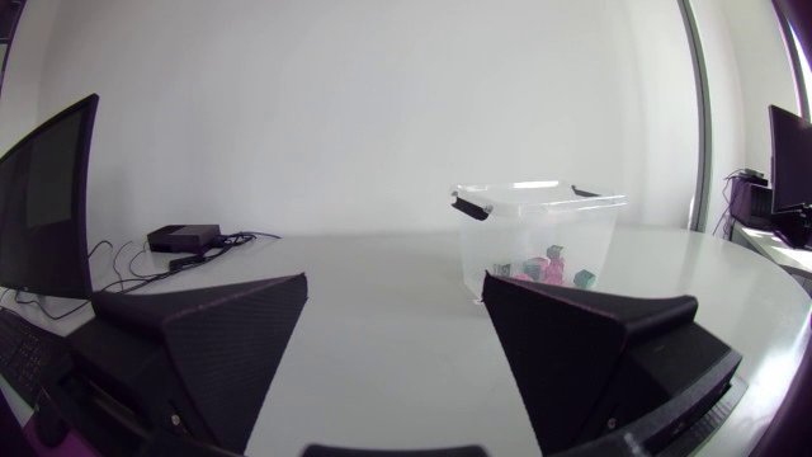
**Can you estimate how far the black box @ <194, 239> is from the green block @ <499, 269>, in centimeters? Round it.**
Roughly 75 centimeters

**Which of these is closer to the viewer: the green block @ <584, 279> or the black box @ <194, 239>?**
The green block

